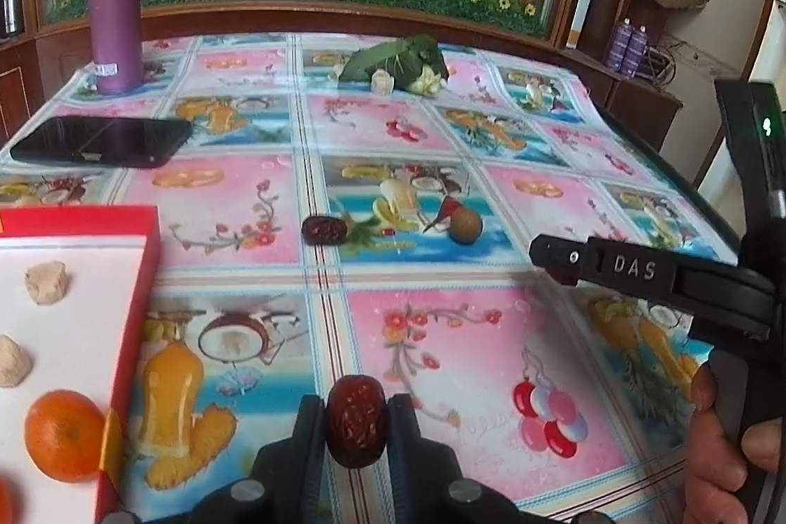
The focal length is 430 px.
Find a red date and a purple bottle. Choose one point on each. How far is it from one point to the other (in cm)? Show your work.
Red date: at (358, 403), depth ≈ 11.3 cm
Purple bottle: at (105, 6), depth ≈ 33.2 cm
Difference in the image plane ≈ 44.2 cm
Depth difference = 33.2 − 11.3 = 21.9 cm
Distance = √(difference in the image plane² + depth difference²) = √(44.2² + 21.9²) = 49.3 cm
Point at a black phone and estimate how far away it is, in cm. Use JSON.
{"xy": [66, 138], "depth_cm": 29.8}
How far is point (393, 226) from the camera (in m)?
0.275
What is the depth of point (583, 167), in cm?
40.7
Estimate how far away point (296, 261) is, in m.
0.241
